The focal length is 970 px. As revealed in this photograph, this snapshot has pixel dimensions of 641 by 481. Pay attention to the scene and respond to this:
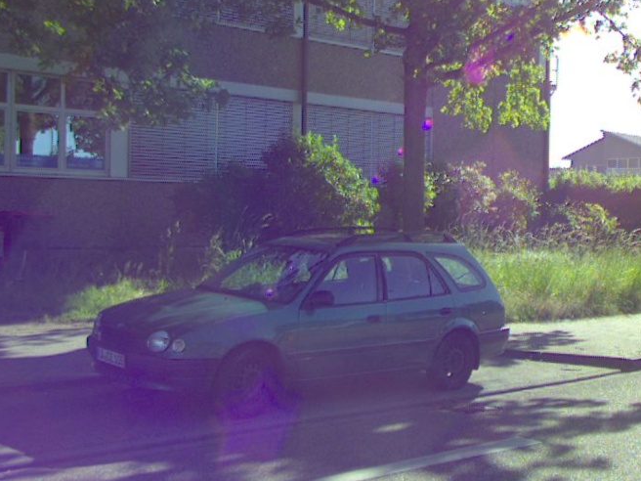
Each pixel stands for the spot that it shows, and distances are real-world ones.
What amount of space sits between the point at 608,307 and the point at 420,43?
17.0 feet

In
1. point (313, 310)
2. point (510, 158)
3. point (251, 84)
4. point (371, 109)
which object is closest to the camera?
point (313, 310)

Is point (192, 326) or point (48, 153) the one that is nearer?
point (192, 326)

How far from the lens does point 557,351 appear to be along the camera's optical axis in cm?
1138

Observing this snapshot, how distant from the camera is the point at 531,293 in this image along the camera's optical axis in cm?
1532

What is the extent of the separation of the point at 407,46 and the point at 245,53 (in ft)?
28.5

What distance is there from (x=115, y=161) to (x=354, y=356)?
14.6 metres

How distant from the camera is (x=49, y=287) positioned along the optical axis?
13723mm

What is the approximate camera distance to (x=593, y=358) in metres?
11.2

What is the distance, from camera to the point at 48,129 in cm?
2507

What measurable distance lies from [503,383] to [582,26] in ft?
32.8

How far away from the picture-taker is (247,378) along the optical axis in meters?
7.74

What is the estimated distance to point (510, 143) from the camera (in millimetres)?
31003

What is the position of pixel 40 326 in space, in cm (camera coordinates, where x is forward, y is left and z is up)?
(1167, 337, -99)

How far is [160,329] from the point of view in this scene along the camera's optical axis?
7614 millimetres

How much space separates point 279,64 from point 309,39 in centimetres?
112

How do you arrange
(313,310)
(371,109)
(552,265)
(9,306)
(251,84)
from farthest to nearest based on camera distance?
(371,109) → (251,84) → (552,265) → (9,306) → (313,310)

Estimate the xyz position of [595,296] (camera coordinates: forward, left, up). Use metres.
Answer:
(16.12, -4.56, -0.89)

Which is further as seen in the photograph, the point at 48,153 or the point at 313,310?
the point at 48,153

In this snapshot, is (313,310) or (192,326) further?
(313,310)

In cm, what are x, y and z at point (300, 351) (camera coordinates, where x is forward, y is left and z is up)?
(808, 16, -88)

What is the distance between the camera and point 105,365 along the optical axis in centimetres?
810

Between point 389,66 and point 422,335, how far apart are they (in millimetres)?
19253
